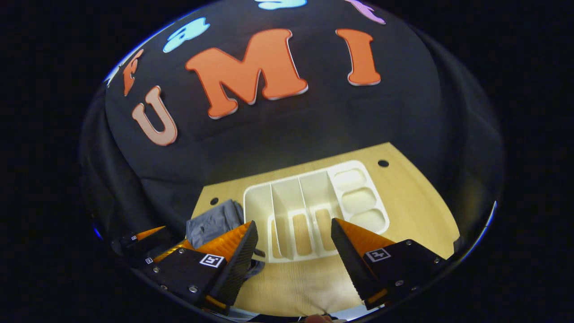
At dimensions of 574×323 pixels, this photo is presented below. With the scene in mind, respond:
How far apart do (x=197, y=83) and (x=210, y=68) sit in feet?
0.23

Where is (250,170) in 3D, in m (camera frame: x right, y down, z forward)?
(-0.183, 0.031, 0.690)

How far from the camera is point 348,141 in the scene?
629 mm

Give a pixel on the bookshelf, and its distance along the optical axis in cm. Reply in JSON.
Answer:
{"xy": [314, 202], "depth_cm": 49.1}

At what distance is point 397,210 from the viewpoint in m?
0.37

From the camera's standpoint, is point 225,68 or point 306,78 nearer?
point 225,68

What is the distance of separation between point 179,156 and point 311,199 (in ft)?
2.08

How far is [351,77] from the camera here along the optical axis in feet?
1.26

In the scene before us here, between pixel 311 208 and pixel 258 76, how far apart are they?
0.54 m

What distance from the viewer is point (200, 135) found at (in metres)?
0.49

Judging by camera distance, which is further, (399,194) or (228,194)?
(228,194)

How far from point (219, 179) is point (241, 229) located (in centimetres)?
67.6

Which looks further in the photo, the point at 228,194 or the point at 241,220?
the point at 228,194

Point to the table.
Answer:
(417, 198)

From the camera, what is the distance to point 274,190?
43.5 cm

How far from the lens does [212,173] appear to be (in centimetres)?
67.4

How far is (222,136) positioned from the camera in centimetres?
52.0

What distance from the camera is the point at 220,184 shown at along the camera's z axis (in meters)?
0.75

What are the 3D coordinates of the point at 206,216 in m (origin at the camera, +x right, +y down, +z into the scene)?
(-0.357, 0.251, 0.518)
